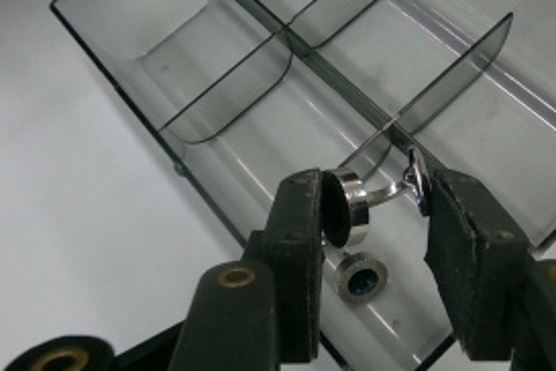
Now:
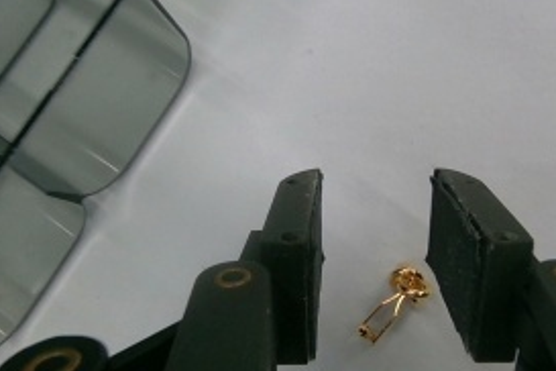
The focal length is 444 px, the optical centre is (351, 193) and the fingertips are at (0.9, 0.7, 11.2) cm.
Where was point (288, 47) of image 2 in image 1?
out of view
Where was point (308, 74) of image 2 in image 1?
out of view
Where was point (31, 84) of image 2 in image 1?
[450, 136]
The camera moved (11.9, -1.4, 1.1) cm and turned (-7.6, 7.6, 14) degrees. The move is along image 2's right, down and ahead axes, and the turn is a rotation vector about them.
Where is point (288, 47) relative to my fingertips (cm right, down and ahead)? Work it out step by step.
Same point in image 1: out of view, so can't triangulate
Estimated depth ≈ 15.2 cm
Right of the camera = (x − centre x) × depth ÷ focal length = (288 − 351) × 15.2 ÷ 444 = -2.2 cm
Down from the camera = (y − centre y) × depth ÷ focal length = (47 − 193) × 15.2 ÷ 444 = -5.0 cm
From the fingertips = (right, down, depth) − fingertips = (-2.2, -5.0, 15.2) − (0.9, 0.7, 11.2) = (-3.1, -5.7, 4.0) cm
If I closed now, would that point be between the fingertips? no
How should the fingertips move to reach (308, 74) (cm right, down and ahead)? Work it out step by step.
Same point in image 1: out of view, so can't triangulate
Estimated depth ≈ 15.0 cm
Right of the camera = (x − centre x) × depth ÷ focal length = (308 − 351) × 15.0 ÷ 444 = -1.5 cm
Down from the camera = (y − centre y) × depth ÷ focal length = (74 − 193) × 15.0 ÷ 444 = -4.0 cm
From the fingertips = (right, down, depth) − fingertips = (-1.5, -4.0, 15.0) − (0.9, 0.7, 11.2) = (-2.4, -4.7, 3.8) cm
If I closed now, would that point be between the fingertips? no
